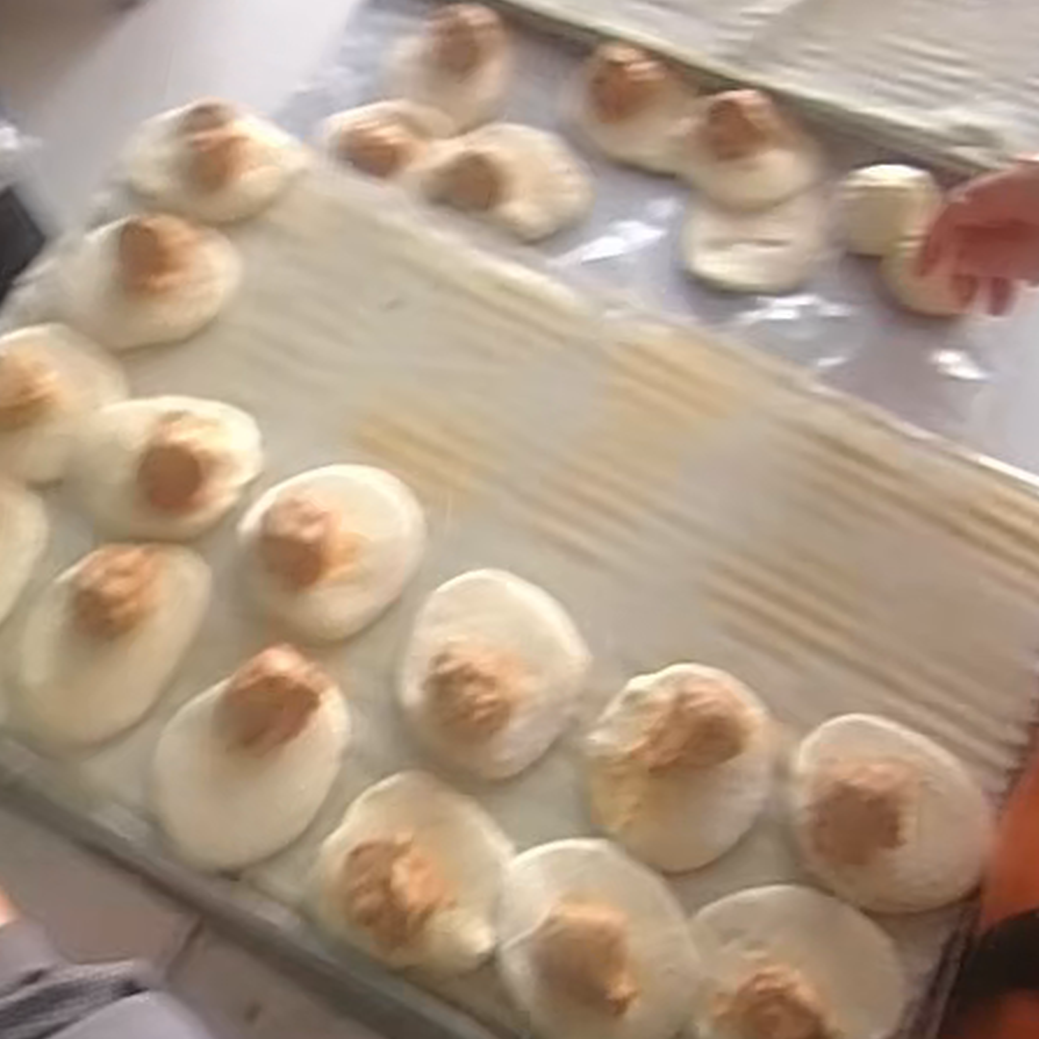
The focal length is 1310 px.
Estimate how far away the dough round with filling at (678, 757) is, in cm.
63.3
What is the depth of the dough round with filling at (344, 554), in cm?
68.1
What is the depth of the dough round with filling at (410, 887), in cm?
61.0
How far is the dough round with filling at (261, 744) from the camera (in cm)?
62.8
